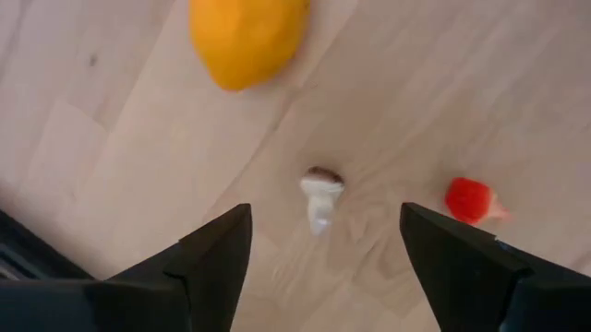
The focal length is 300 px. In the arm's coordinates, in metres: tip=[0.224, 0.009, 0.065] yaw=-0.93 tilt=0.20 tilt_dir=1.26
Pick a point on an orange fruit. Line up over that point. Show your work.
Orange fruit: pixel (247, 37)
Going straight down, the gripper lands at: (329, 177)
Gap right in the picture ≈ -0.035 m
Gap up in the picture ≈ 0.071 m
Picture right, in the arm's axes = (cos(yaw), sin(yaw)) = (cos(-0.93), sin(-0.93)) = (0.598, -0.802)
Picture up, in the arm's axes = (-sin(yaw), cos(yaw)) = (0.802, 0.598)
Move = gap right × picture right + gap up × picture up = -0.035 × (0.598, -0.802) + 0.071 × (0.802, 0.598) = (0.036, 0.071) m
Goal = tip + move = (0.224, 0.009) + (0.036, 0.071) = (0.260, 0.080) m
Distance to move = √(0.036² + 0.071²) = 0.080 m
Lined up before the move (within 0.02 m)? 0.080 ≥ 0.02, so no
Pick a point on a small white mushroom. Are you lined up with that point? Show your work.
Small white mushroom: pixel (321, 199)
Going straight down, the gripper lands at: (329, 177)
Gap right in the picture ≈ -0.005 m
Gap up in the picture ≈ -0.015 m
Picture right, in the arm's axes = (cos(yaw), sin(yaw)) = (cos(-0.93), sin(-0.93)) = (0.598, -0.802)
Picture up, in the arm's axes = (-sin(yaw), cos(yaw)) = (0.802, 0.598)
Move = gap right × picture right + gap up × picture up = -0.005 × (0.598, -0.802) + (-0.015) × (0.802, 0.598) = (-0.015, -0.005) m
Goal = tip + move = (0.224, 0.009) + (-0.015, -0.005) = (0.209, 0.004) m
Distance to move = √((-0.015)² + (-0.005)²) = 0.016 m
Lined up (within 0.02 m)? 0.016 < 0.02, so yes
